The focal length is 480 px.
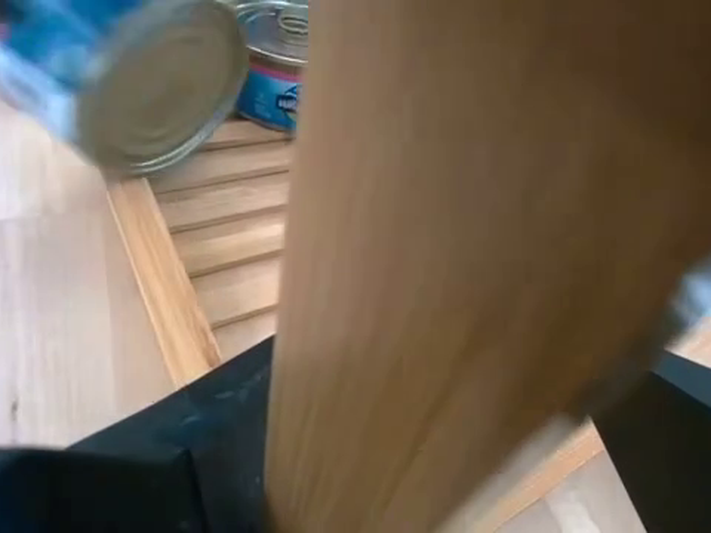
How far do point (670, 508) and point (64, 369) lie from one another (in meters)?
0.17

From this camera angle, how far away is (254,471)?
0.235 feet

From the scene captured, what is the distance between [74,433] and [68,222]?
0.10m

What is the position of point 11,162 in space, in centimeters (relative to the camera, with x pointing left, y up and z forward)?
(15.5, 4.7, 23.2)

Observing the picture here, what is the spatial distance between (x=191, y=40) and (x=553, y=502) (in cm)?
21.1

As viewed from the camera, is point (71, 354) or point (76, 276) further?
point (76, 276)

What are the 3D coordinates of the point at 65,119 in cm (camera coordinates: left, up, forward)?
(9.4, 4.8, 16.6)

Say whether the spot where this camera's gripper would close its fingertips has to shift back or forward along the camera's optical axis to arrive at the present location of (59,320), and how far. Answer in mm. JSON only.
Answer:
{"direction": "forward", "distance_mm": 73}

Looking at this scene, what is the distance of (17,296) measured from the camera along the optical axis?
187mm

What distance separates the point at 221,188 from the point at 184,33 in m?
0.07

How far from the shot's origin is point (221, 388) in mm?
73

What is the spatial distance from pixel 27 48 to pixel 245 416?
6.34 inches

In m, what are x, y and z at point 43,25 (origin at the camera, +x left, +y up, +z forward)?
(0.100, 0.078, 0.165)

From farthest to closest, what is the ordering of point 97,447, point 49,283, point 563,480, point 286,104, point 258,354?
point 286,104 → point 49,283 → point 563,480 → point 258,354 → point 97,447

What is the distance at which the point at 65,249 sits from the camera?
20.4 centimetres

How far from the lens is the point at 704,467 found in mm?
63

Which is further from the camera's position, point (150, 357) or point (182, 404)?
point (150, 357)

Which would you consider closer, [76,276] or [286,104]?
[76,276]

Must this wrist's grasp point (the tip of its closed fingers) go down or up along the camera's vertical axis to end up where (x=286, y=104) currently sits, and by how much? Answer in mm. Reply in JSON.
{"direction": "up", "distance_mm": 102}

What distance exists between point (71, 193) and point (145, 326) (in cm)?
8.4

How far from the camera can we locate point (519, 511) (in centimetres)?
15.8

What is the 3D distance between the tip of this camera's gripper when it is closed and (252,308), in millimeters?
103

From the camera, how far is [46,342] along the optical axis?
174 mm

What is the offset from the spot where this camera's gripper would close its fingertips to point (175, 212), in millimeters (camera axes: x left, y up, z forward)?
(100, 42, 113)

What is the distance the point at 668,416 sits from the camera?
71 millimetres

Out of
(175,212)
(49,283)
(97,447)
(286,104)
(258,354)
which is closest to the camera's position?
(97,447)

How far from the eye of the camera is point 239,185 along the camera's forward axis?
232 mm
